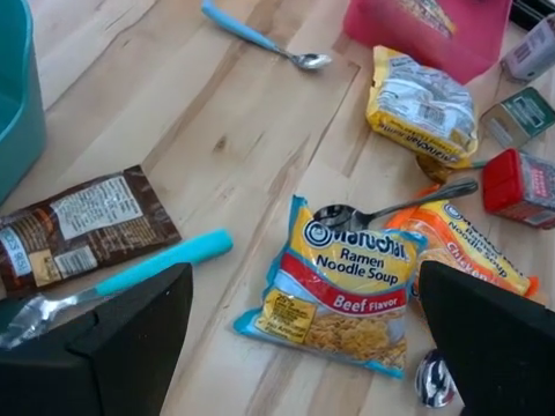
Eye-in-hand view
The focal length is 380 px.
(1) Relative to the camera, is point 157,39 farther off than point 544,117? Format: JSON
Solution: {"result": false}
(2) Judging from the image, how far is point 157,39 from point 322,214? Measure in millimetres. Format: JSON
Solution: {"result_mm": 247}
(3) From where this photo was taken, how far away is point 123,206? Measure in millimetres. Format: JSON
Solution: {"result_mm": 301}
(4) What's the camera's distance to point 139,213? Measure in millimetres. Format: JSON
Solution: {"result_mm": 304}
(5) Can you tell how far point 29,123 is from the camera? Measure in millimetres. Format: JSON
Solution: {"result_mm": 250}
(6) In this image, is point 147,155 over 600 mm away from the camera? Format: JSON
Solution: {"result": false}
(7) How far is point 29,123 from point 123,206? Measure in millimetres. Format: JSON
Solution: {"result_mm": 87}
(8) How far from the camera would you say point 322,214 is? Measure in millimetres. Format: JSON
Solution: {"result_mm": 347}
